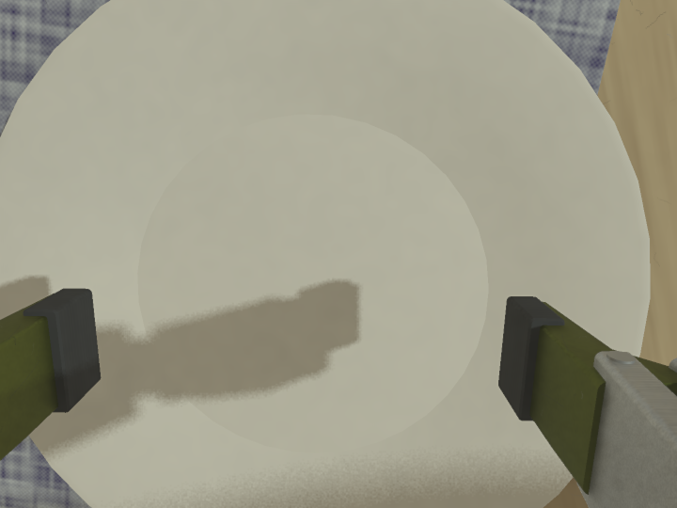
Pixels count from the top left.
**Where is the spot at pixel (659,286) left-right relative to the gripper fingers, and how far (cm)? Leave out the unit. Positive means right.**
+13.6

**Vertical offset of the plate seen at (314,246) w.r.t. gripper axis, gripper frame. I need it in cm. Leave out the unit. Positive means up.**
+1.0

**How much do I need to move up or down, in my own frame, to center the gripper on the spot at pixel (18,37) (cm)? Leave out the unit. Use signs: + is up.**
+8.7

